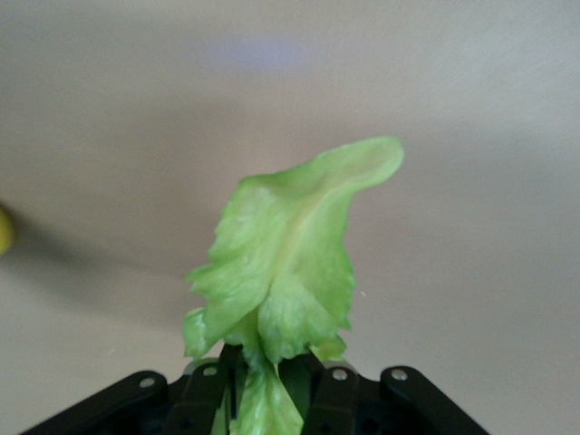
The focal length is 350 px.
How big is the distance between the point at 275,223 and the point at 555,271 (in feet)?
0.651

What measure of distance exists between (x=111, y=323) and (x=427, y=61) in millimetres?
249

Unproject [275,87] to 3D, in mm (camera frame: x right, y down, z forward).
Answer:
(-8, -63, 169)

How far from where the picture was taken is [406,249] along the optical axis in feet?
0.691

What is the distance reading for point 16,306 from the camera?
0.764 ft

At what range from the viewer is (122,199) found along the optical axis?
196mm

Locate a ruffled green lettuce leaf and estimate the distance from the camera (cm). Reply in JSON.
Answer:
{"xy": [290, 263], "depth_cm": 12.6}

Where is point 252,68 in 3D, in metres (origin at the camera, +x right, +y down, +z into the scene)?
(-0.019, -0.071, 0.165)

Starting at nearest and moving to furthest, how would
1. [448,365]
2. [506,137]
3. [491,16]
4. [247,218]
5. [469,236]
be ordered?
[247,218], [491,16], [506,137], [469,236], [448,365]

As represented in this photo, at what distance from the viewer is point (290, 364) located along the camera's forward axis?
12.5 centimetres

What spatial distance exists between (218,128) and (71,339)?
19.1 centimetres

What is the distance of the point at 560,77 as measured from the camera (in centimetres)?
16.6

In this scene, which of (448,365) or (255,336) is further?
(448,365)

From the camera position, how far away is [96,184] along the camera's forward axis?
192mm

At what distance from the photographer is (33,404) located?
0.281 m

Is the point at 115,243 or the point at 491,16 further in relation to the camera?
the point at 115,243

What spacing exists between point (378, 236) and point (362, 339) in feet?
0.274

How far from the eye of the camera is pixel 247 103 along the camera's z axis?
0.172m
